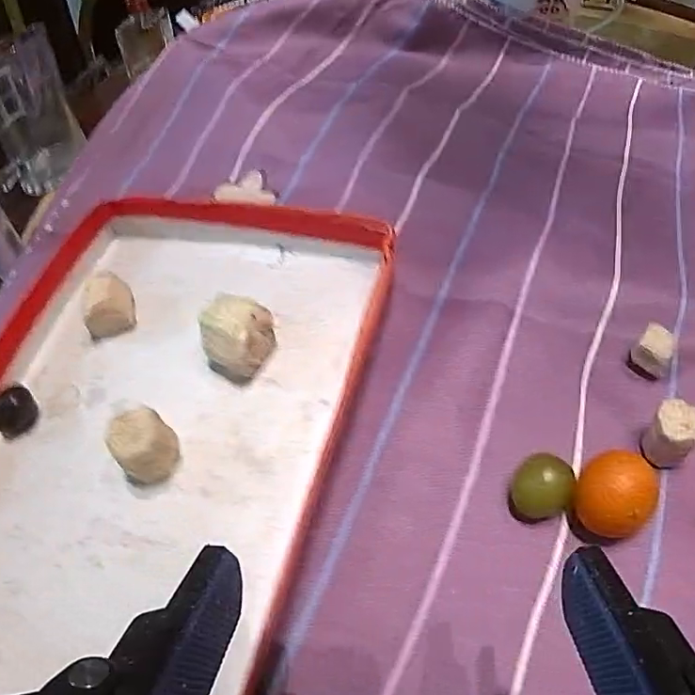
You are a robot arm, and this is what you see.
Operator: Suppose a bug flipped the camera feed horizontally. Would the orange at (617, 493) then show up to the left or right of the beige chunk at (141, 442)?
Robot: left
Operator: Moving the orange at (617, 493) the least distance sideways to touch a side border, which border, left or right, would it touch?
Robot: right
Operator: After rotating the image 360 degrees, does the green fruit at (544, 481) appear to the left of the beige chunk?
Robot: no
